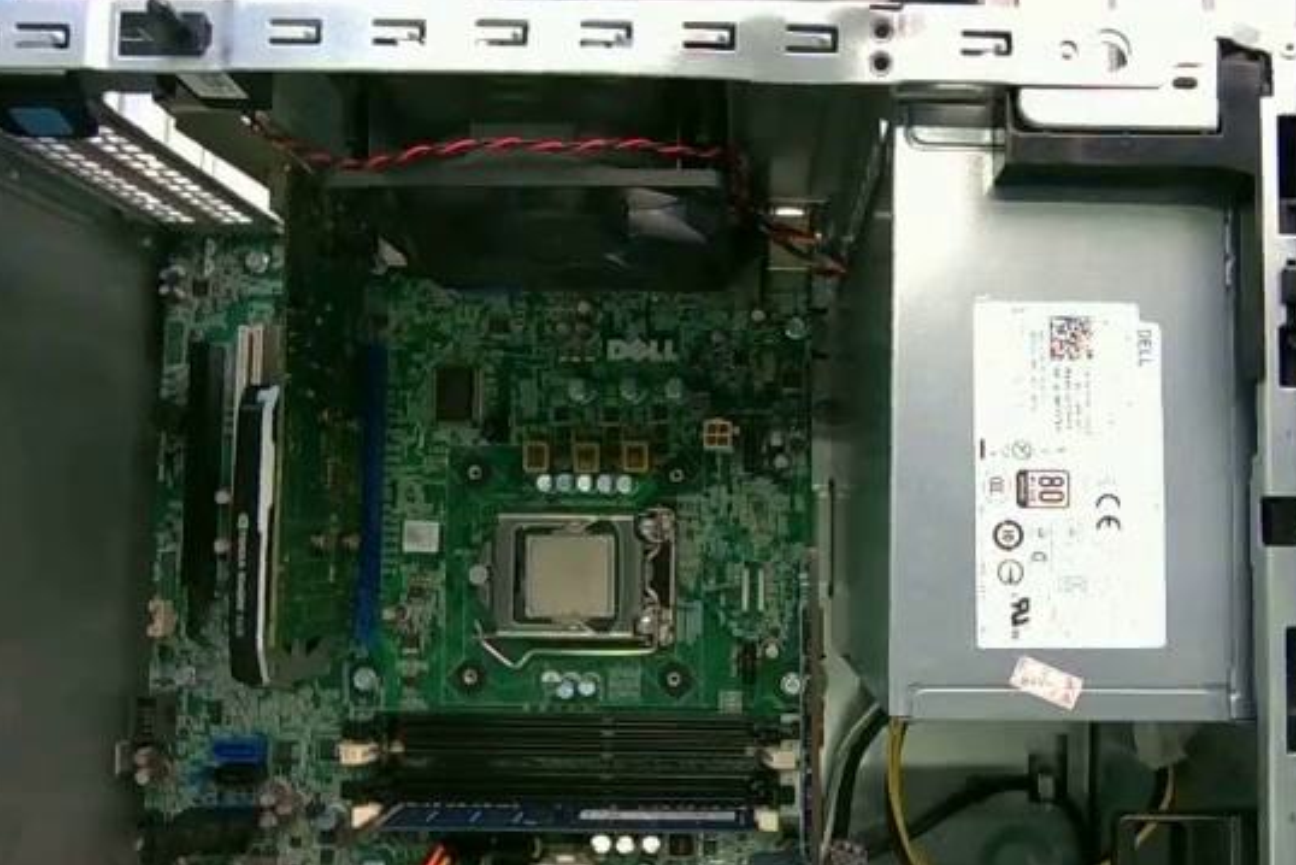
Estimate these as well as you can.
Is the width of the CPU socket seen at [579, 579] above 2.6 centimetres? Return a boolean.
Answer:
true
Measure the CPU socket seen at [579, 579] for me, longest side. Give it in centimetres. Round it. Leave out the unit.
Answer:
7
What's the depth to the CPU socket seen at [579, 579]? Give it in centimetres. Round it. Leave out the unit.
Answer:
35
